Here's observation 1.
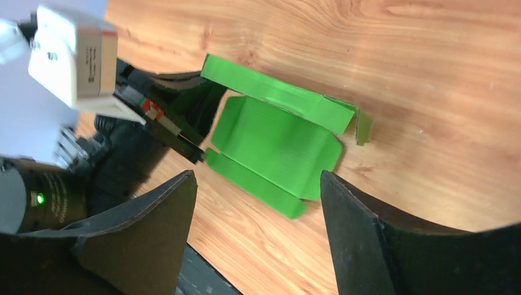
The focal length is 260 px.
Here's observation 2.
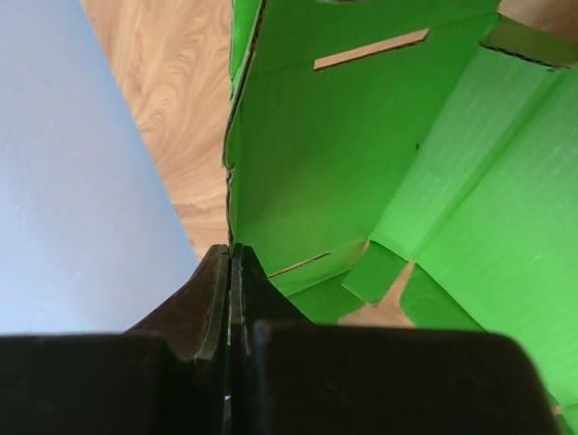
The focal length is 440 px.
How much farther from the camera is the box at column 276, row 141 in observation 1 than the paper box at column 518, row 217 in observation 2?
5.4 inches.
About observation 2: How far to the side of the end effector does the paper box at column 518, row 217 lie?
4.3 inches right.
